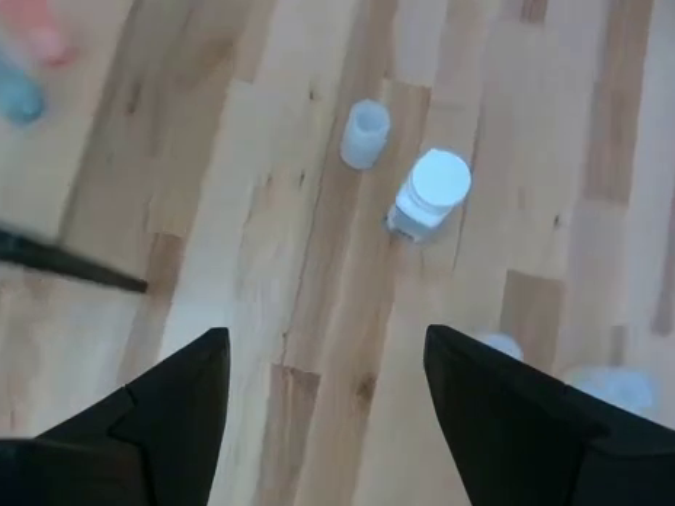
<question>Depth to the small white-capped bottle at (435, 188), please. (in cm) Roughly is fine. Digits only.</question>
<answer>31</answer>
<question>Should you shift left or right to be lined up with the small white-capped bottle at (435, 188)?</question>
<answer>right</answer>
